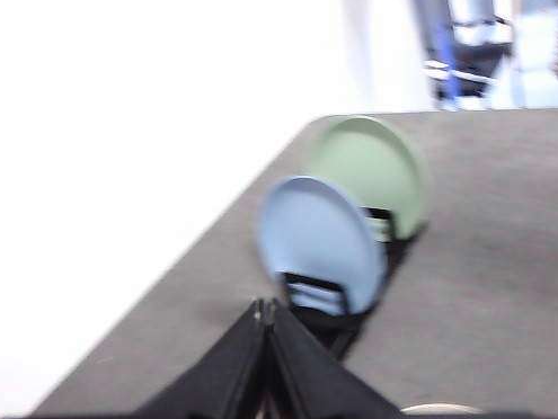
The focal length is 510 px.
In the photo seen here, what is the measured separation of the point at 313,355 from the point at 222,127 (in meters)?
0.963

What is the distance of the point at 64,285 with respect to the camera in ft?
2.600

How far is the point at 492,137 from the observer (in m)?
0.922

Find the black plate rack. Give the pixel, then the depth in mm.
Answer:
[330,324], 675 mm

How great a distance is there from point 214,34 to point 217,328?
1.857 feet

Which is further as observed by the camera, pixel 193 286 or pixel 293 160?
pixel 293 160

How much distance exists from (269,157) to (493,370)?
704 mm

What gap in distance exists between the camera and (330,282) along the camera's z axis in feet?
2.167

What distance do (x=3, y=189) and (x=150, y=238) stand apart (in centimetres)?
27.0

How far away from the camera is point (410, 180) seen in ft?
2.396

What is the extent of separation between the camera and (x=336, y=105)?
1352mm

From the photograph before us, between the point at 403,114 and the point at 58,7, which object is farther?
the point at 403,114

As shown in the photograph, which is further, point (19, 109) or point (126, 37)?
point (126, 37)

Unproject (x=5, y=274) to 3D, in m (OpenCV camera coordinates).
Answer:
(-0.388, 0.092, 0.718)

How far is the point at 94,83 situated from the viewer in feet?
2.629

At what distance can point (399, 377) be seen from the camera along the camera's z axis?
604 millimetres

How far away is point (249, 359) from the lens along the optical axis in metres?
0.099

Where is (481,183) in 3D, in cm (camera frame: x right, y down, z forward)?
(32.5, -4.2, 83.4)
